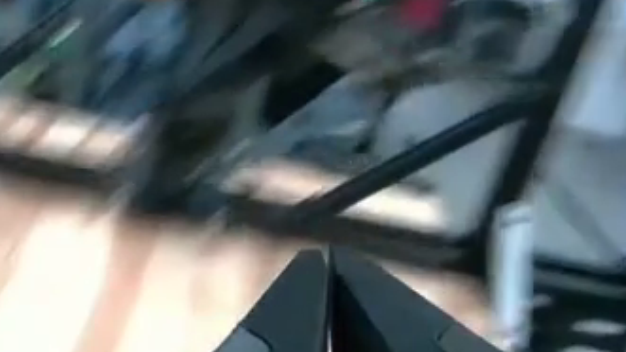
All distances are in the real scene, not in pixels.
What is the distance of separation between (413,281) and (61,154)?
17.37 inches

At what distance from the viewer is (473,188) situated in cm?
76.4

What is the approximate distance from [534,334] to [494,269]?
14.0 centimetres

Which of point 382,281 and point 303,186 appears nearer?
point 382,281

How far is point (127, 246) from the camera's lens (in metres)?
0.614

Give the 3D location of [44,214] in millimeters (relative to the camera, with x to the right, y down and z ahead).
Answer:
(-282, 41, 621)

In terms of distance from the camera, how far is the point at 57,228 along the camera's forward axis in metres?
0.608

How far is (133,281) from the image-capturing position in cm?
57.2

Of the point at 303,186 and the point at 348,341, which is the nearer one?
the point at 348,341

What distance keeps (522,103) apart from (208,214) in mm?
374

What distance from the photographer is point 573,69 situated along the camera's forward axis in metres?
0.668

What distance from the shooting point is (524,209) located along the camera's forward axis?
730 millimetres

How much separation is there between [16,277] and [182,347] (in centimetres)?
16.5

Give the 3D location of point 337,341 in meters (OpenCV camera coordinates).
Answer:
(0.003, 0.024, 0.091)

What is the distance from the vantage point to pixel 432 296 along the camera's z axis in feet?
2.274

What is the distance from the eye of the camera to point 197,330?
54.0cm

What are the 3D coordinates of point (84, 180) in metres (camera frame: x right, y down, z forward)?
(-0.264, 0.005, 0.686)

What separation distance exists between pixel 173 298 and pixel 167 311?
0.066ft

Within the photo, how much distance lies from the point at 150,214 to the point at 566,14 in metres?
0.495

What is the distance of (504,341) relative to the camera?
2.131 feet
